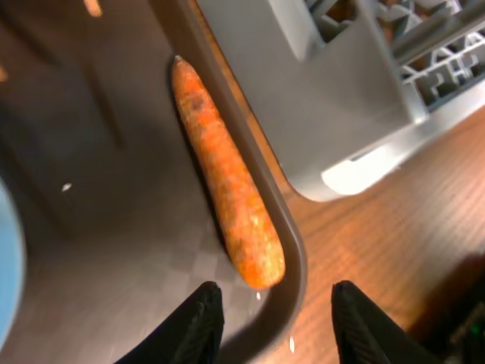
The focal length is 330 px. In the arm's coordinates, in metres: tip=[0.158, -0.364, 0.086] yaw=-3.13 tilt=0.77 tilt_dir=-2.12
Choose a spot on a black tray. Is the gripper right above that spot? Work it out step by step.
Black tray: pixel (73, 126)
Going straight down, the gripper lands at: (194, 271)
Gap right in the picture ≈ -0.062 m
Gap up in the picture ≈ 0.069 m
Picture right, in the arm's axes = (cos(yaw), sin(yaw)) = (cos(-3.13), sin(-3.13)) = (-1.000, -0.012)
Picture up, in the arm's axes = (-sin(yaw), cos(yaw)) = (0.012, -1.000)
Move = gap right × picture right + gap up × picture up = -0.062 × (-1.000, -0.012) + 0.069 × (0.012, -1.000) = (0.063, -0.068) m
New position = tip + move = (0.158, -0.364) + (0.063, -0.068) = (0.221, -0.432) m
Distance to move = √(0.063² + (-0.068)²) = 0.093 m
Lined up (within 0.02 m)? 0.093 ≥ 0.02, so no
